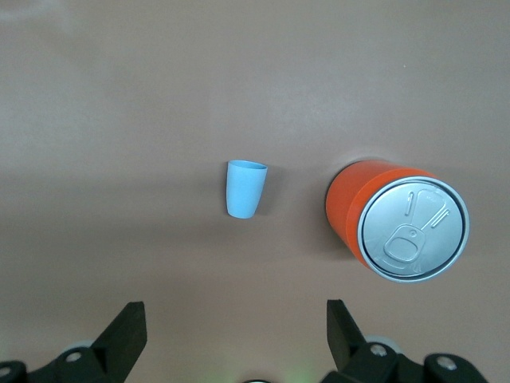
Q: Say whether the arm needs to shift left or right to align with the grey pull-tab lid near (413, 229).
A: right
Q: Self-check: in my camera frame, up or down to aim at the cup near (245, 175)?
A: up
Q: How far should I advance the hand so its fingertips are level with the cup near (245, 175) (cm)?
A: about 43.5 cm
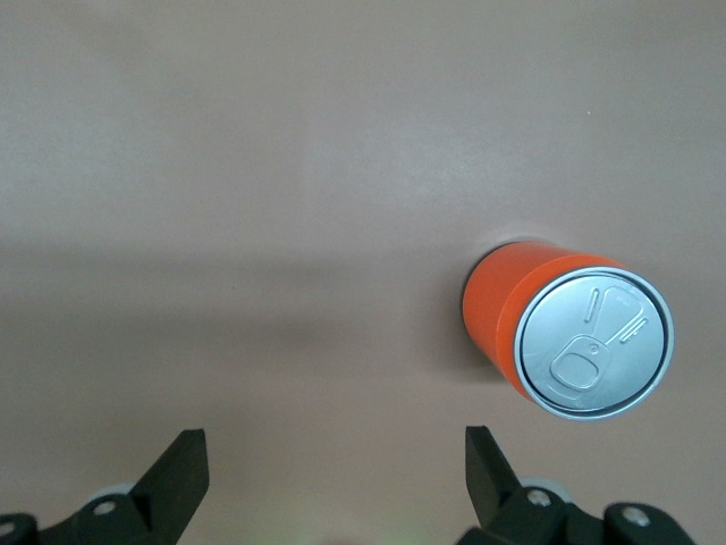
Q: Say whether the arm needs to shift left or right to align with the grey pull-tab lid near (593, 341).
A: right
Q: How far should I advance the hand so its fingertips are level with the grey pull-tab lid near (593, 341) (cm)?
A: about 27.3 cm
